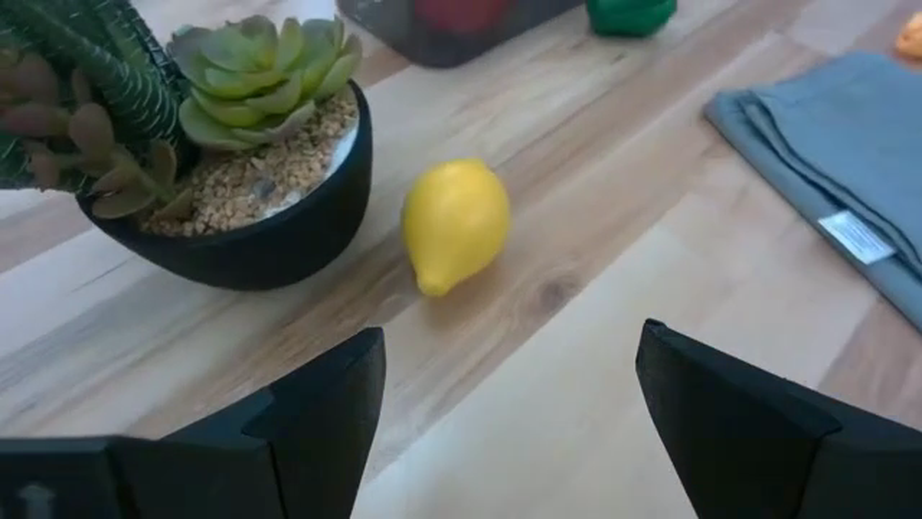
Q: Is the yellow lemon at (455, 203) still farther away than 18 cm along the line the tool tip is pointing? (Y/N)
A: N
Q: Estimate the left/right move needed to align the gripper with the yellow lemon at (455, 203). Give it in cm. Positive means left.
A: 1.4
